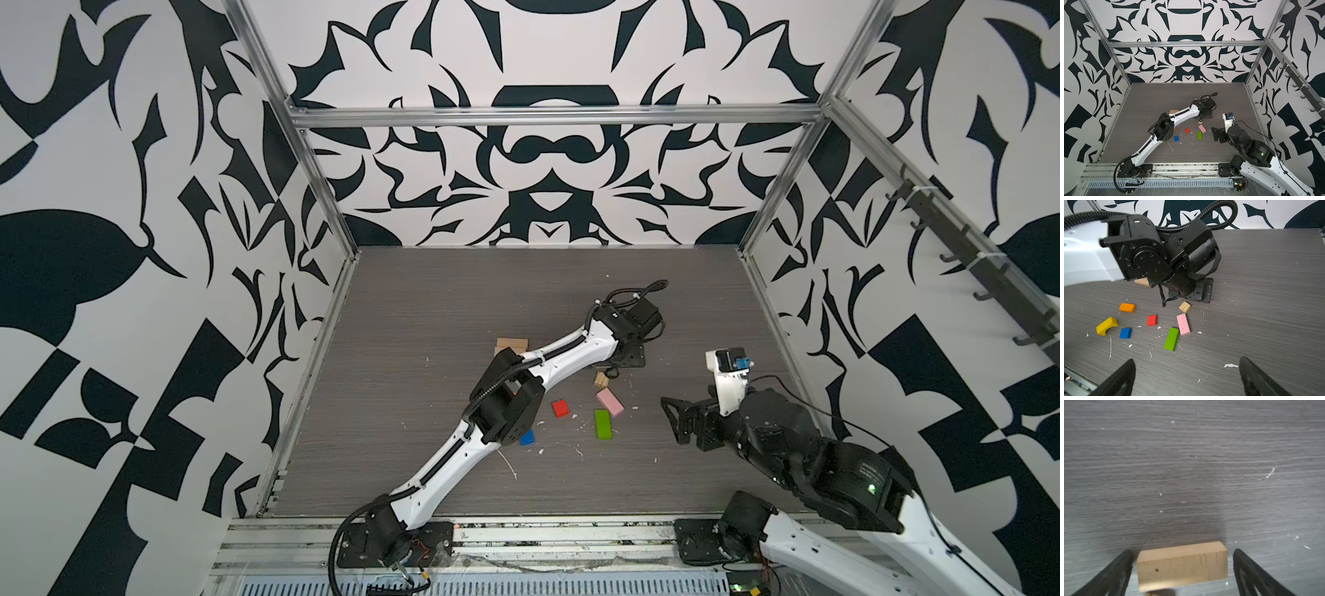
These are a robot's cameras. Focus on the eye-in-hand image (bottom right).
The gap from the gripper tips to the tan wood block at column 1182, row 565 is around 7 mm.
